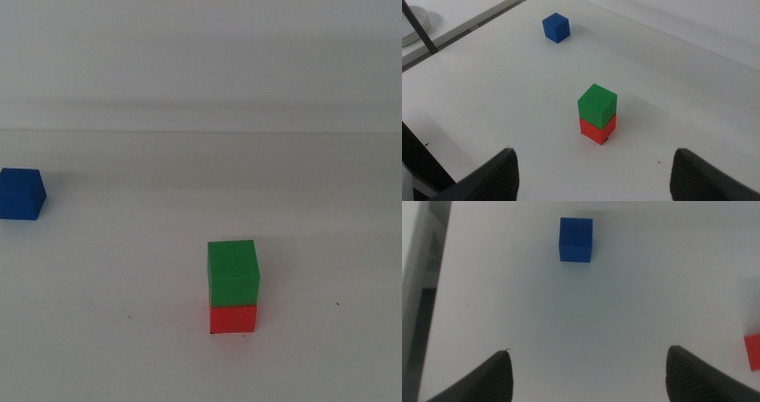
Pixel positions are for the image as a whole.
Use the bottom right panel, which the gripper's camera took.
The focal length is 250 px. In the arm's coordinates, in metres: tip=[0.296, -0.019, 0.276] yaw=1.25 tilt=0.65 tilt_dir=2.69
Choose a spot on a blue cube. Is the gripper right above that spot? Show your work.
Blue cube: pixel (575, 239)
Spot straight below the gripper: (568, 373)
Offset right in the picture ≈ 0.011 m
Offset up in the picture ≈ 0.189 m
Picture right, in the arm's axes = (cos(yaw), sin(yaw)) = (cos(1.25), sin(1.25)) = (0.315, 0.949)
Picture up, in the arm's axes = (-sin(yaw), cos(yaw)) = (-0.949, 0.315)
Move = offset right * picture right + offset up * picture up = 0.011 * (0.315, 0.949) + 0.189 * (-0.949, 0.315) = (-0.176, 0.070) m
New position = tip + move = (0.296, -0.019) + (-0.176, 0.070) = (0.120, 0.051) m
Distance to move = sqrt((-0.176)^2 + 0.070^2) = 0.189 m
Lined up (within 0.02 m)? 0.189 >= 0.02, so no
